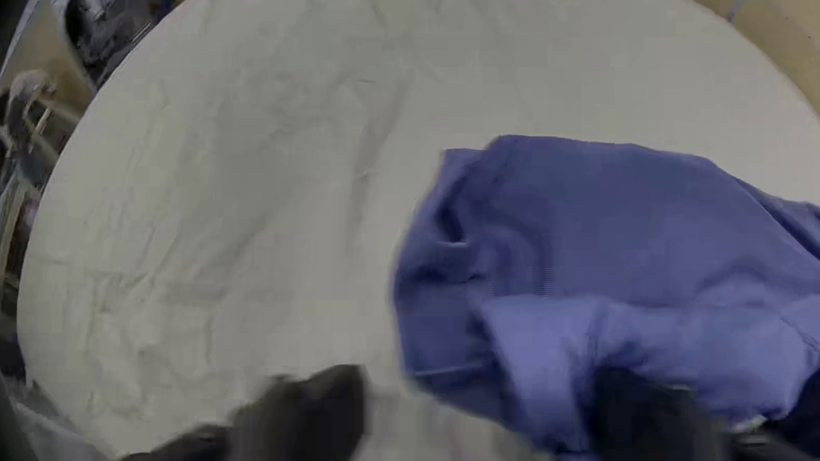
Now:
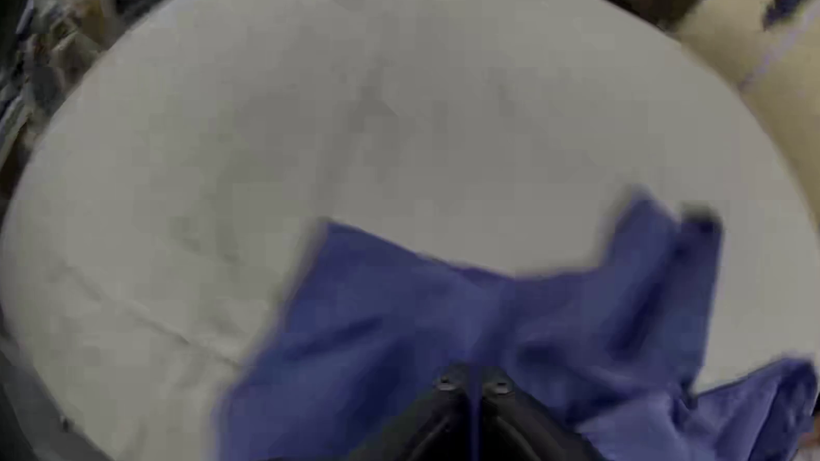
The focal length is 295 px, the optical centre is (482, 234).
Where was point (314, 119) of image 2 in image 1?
[481, 70]
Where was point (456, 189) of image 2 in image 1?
[639, 122]
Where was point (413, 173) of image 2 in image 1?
[603, 111]
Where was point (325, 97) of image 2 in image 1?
[475, 52]
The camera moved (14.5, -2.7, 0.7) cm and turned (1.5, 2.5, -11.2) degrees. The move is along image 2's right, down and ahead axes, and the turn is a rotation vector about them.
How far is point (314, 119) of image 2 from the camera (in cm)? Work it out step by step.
Same point in image 1: (481, 70)
Lens distortion: too large to triangulate
Estimated depth ≈ 19.6 cm
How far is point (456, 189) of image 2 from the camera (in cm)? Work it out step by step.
Same point in image 1: (639, 122)
Lens distortion: too large to triangulate
Estimated depth ≈ 19.9 cm
